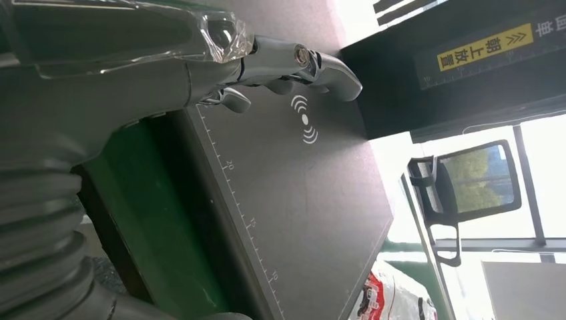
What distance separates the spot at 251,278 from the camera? about 9.4 inches
